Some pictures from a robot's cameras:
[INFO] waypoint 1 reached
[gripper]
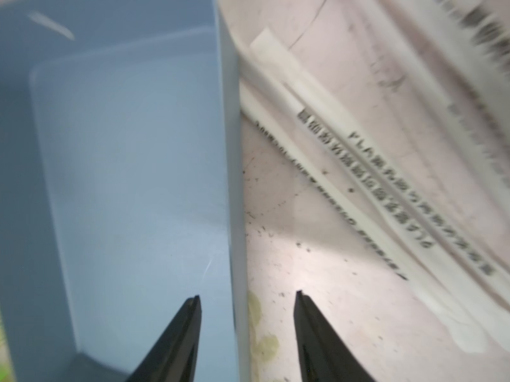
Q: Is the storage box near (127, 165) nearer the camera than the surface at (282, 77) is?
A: No
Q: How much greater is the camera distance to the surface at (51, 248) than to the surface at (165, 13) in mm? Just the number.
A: 59
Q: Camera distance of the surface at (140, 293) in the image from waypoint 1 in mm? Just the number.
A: 158
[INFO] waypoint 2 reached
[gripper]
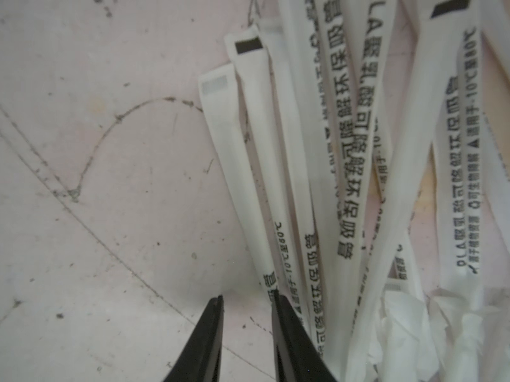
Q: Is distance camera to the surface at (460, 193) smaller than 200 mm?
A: Yes
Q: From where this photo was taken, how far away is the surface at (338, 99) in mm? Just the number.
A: 89
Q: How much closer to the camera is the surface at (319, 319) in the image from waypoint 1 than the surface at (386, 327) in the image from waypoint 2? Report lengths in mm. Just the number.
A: 41
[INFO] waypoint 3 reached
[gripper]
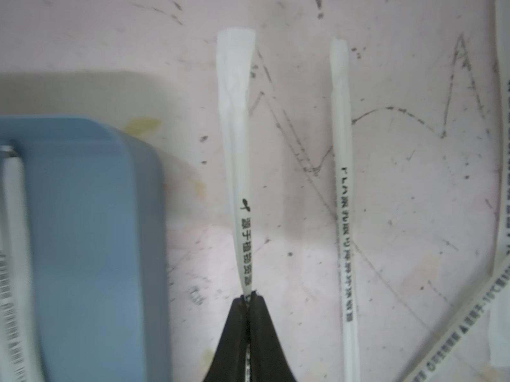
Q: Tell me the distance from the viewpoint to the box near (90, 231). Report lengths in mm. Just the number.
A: 138
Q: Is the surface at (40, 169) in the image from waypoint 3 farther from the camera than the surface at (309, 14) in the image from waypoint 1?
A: Yes
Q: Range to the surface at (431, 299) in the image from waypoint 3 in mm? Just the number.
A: 139
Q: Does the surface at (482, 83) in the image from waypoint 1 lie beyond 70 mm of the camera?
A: Yes
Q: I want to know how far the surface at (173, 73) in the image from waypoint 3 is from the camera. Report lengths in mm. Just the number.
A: 127
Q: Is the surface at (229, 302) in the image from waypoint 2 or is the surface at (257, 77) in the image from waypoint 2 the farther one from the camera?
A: surface at (229, 302) in the image from waypoint 2
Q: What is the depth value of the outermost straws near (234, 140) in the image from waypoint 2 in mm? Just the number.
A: 87
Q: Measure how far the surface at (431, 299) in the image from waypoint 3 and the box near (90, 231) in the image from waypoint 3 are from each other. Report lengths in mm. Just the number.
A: 221
